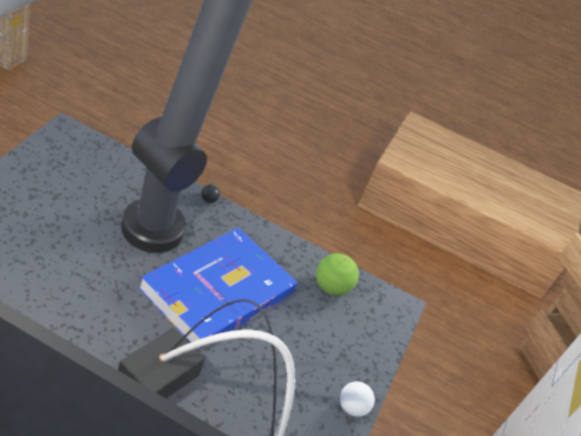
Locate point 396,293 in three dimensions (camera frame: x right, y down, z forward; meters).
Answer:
(0.210, 0.151, 1.598)

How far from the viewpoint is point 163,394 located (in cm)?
124.6

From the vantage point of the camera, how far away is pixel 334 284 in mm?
1499

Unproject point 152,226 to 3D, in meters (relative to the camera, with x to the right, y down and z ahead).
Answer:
(-0.259, 0.016, 1.474)

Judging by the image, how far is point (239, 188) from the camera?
9.389 feet

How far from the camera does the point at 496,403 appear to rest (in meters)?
2.475

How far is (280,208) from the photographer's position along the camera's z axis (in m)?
2.845

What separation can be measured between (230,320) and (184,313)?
83 mm

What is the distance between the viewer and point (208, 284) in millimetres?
1433

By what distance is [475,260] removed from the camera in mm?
2896

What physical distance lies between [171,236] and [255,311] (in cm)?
21.6

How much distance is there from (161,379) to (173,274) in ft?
0.803

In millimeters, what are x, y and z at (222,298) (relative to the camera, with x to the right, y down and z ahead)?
(-122, 145, 1418)

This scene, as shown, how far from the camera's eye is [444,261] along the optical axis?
9.465ft

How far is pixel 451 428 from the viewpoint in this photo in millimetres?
2357
